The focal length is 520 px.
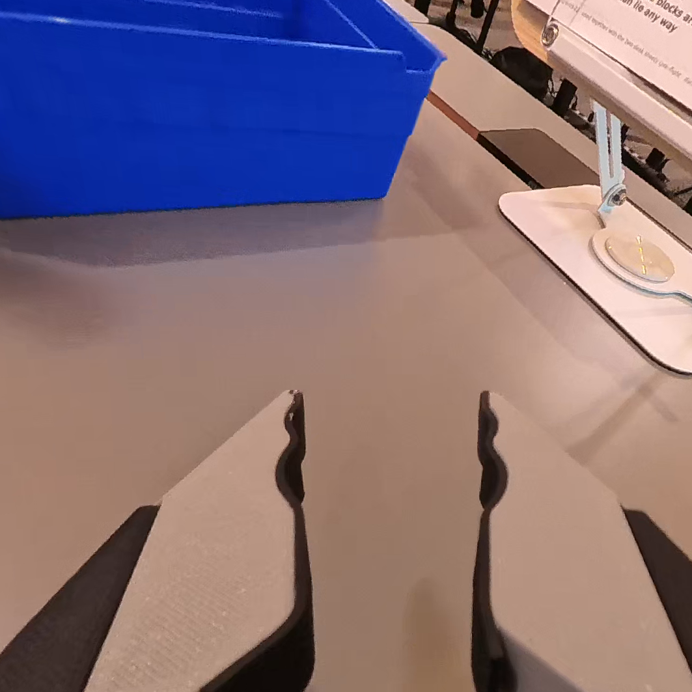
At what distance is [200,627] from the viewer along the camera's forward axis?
6.7 cm

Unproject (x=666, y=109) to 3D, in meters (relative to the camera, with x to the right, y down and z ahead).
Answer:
(0.183, -0.130, 0.312)

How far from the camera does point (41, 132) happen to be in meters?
0.308

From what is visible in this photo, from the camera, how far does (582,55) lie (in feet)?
1.158

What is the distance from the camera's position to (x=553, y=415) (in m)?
0.304

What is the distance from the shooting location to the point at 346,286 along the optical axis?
0.354 m

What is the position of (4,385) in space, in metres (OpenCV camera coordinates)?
(-0.151, 0.021, 0.251)

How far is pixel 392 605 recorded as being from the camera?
0.203 meters

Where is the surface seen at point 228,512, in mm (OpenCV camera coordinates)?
(-20, 29, 89)

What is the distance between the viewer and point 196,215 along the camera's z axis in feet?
1.235

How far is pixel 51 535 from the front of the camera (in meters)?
0.203

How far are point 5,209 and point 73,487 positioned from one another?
0.605 ft

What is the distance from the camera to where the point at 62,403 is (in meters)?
0.249
